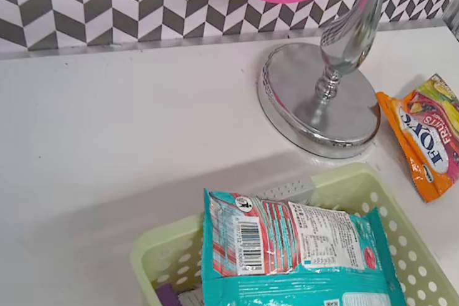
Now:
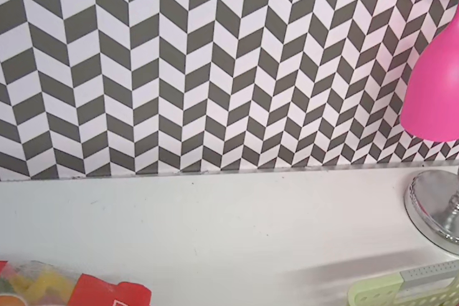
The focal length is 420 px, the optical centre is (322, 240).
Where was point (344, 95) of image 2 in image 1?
out of view
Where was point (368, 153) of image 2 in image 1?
[209, 25]
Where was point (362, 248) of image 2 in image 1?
[201, 160]
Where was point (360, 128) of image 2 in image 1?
out of view
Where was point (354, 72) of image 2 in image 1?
out of view
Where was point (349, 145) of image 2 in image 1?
[177, 13]
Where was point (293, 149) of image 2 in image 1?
[87, 22]
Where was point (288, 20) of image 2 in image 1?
out of view
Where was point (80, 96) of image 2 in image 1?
out of view
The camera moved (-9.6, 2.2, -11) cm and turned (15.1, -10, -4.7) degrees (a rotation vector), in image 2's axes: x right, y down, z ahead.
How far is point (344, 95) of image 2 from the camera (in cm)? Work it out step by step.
Same point in image 1: out of view, so can't triangulate
Estimated depth: about 53.8 cm
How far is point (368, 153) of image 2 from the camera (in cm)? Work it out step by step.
Same point in image 1: (209, 25)
Lens distortion: small, but non-square pixels can throw off triangulation
Estimated depth: about 63.8 cm
